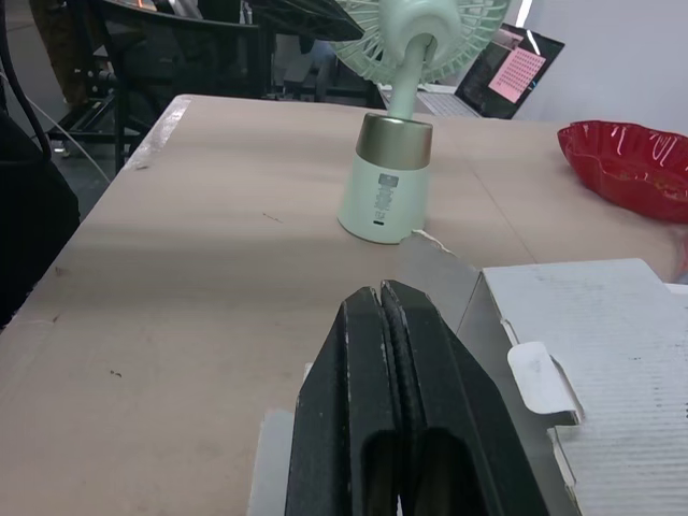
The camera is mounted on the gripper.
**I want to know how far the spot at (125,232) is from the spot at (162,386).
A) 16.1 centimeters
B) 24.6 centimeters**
A) 16.1 centimeters

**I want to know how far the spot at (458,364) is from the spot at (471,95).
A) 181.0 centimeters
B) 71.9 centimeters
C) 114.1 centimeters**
C) 114.1 centimeters

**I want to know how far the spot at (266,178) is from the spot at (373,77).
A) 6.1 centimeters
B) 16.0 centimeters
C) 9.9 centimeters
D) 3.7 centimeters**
B) 16.0 centimeters

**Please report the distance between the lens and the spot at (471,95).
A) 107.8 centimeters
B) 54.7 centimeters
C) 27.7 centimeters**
A) 107.8 centimeters

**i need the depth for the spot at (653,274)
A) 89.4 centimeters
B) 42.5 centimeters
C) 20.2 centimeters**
C) 20.2 centimeters

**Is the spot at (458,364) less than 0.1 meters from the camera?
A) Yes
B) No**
A) Yes

